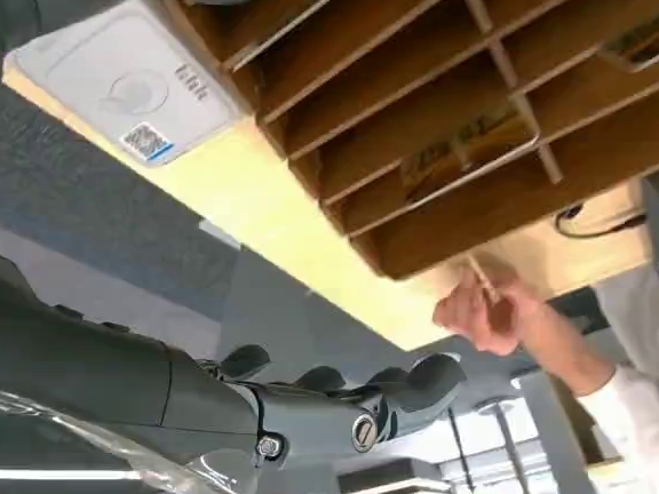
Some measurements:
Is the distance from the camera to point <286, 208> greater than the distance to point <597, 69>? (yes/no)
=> Yes
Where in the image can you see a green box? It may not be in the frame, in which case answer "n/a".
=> n/a
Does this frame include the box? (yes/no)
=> Yes
